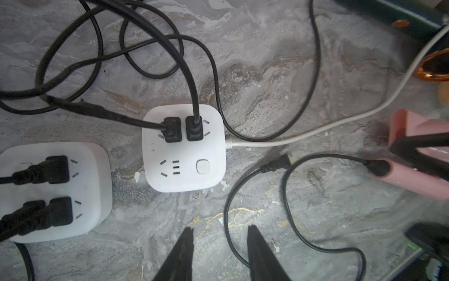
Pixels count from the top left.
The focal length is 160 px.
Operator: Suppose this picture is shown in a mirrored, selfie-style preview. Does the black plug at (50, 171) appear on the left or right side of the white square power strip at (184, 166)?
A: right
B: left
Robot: A
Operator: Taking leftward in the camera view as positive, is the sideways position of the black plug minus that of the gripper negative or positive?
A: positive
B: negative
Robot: A
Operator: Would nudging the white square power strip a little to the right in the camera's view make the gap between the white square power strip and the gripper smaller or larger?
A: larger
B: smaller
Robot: B
